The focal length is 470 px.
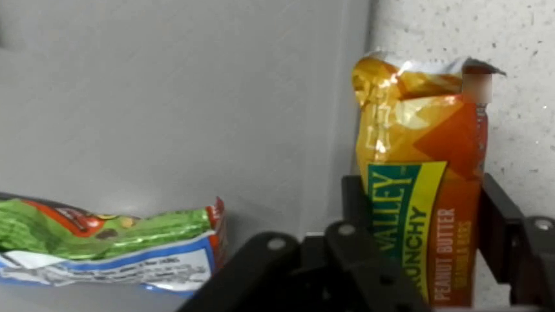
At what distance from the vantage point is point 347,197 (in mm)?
148

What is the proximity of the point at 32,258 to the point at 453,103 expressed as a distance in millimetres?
173

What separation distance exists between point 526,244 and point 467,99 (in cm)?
4.6

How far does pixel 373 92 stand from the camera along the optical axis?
14.1cm

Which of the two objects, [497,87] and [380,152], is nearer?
[380,152]

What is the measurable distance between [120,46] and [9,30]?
0.045m

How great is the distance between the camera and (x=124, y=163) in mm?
223

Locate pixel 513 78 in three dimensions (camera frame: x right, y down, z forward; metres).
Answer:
(0.105, -0.034, 0.199)

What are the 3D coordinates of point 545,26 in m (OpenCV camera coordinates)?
(0.115, -0.056, 0.191)

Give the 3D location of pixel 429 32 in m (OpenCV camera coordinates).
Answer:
(0.065, -0.053, 0.196)

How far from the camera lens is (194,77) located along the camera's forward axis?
0.685 ft

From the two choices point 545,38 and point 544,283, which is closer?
point 544,283

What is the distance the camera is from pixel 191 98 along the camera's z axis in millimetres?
212

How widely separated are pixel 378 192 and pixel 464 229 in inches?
1.20

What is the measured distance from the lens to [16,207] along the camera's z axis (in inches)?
8.26

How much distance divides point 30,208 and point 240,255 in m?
0.134

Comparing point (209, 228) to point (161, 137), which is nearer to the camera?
point (209, 228)

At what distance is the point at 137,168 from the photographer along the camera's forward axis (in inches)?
8.80

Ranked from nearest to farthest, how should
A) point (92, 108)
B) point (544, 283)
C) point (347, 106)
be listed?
point (544, 283) → point (347, 106) → point (92, 108)

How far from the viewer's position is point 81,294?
0.810ft

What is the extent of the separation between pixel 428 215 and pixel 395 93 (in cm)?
3.9

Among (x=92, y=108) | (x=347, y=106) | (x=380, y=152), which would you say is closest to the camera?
(x=380, y=152)

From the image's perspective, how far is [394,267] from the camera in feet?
0.326
